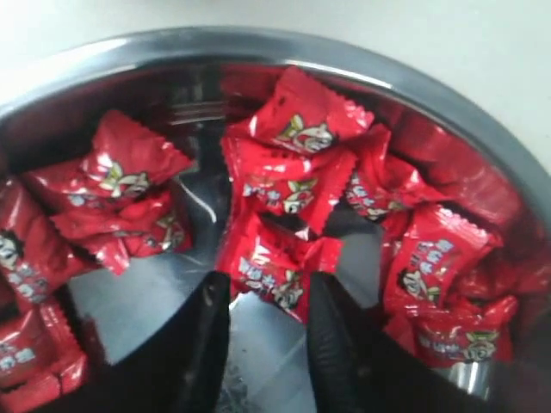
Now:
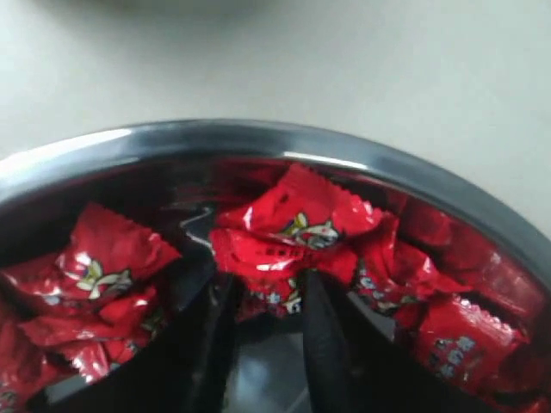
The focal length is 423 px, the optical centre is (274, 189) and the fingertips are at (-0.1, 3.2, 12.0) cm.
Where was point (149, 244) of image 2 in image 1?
[163, 151]
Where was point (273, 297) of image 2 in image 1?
[274, 194]
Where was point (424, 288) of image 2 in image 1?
[411, 197]
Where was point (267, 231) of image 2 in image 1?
[269, 136]
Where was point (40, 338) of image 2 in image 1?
[69, 231]
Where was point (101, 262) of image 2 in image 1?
[121, 164]
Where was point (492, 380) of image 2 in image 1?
[466, 279]
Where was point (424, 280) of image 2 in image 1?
[411, 190]
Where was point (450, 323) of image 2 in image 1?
[432, 228]
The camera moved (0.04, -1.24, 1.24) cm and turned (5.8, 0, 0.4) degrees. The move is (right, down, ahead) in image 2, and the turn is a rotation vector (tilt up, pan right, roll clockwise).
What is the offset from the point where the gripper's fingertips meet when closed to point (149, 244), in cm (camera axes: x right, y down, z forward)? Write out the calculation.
Same point in image 1: (163, 151)
Lens distortion: small
With the camera's turn undone = (163, 151) rotated by (-5.8, 0, -0.4) degrees = (163, 195)
Disparity in y = 195 - 244 = -49 px
Pixels from centre = 195 - 189 = 6 px
Depth = (focal length · move down - pixels from centre · move ahead) / disparity = (423 · (-1.24) - 6 · 1.24) / (-49) = (-524.52 - 7.44) / (-49) = -531.96 / (-49) = 10.9 cm
Right of the camera = (x - centre x) · depth / focal length = (149 - 274) · 10.9 / 423 = -3.2 cm
Down from the camera = (y - centre y) · depth / focal length = (244 - 189) · 10.9 / 423 = 1.4 cm
Offset = (right, down, depth) - fingertips = (-3.2, 1.4, 10.9) - (-0.1, 3.2, 12.0) = (-3.1, -1.8, -1.1) cm
If I closed now, would that point be between the fingertips? no
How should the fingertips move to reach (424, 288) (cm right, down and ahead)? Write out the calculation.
Same point in image 1: (411, 197)
Lens distortion: small
With the camera's turn undone = (411, 197) rotated by (-5.8, 0, -0.4) degrees = (412, 239)
Disparity in y = 239 - 288 = -49 px
Pixels from centre = 239 - 189 = 50 px
Depth = (focal length · move down - pixels from centre · move ahead) / disparity = (423 · (-1.24) - 50 · 1.24) / (-49) = (-524.52 - 62) / (-49) = -586.52 / (-49) = 12.0 cm
Right of the camera = (x - centre x) · depth / focal length = (424 - 274) · 12.0 / 423 = 4.3 cm
Down from the camera = (y - centre y) · depth / focal length = (288 - 189) · 12.0 / 423 = 2.8 cm
Offset = (right, down, depth) - fingertips = (4.3, 2.8, 12.0) - (-0.1, 3.2, 12.0) = (4.4, -0.4, 0.0) cm
If I closed now, would that point be between the fingertips? maybe
